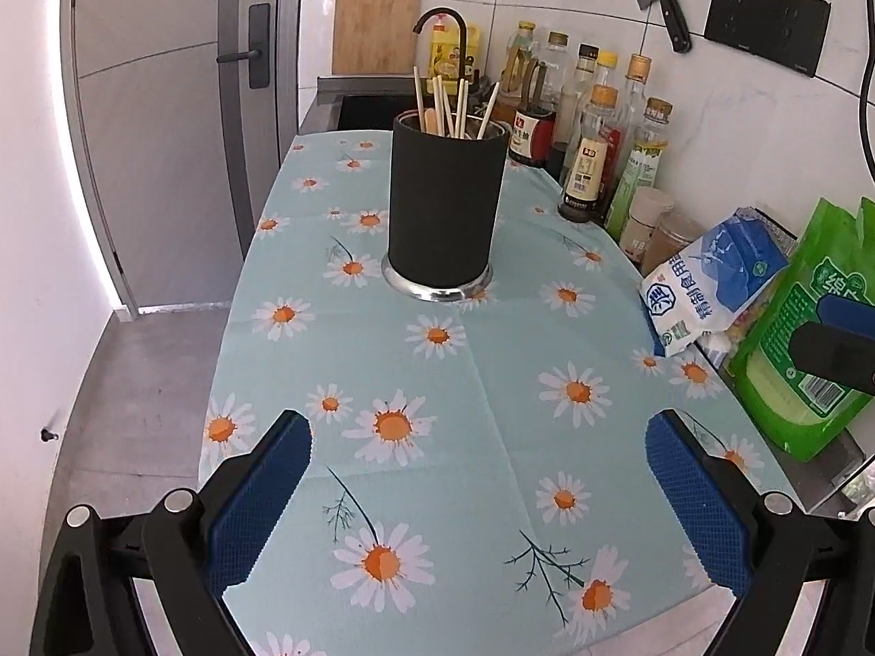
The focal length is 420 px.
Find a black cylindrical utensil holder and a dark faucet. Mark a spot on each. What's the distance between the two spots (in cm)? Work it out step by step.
Black cylindrical utensil holder: pixel (443, 181), depth ≈ 34.8 cm
Dark faucet: pixel (432, 13), depth ≈ 91.4 cm
Gap in the image plane ≈ 66.1 cm
Depth gap = 91.4 − 34.8 = 56.6 cm
Straight-line distance = √(gap in the image plane² + depth gap²) = √(66.1² + 56.6²) = 87.0 cm
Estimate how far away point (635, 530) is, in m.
0.248
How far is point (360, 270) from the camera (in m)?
0.440
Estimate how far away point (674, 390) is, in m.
0.360
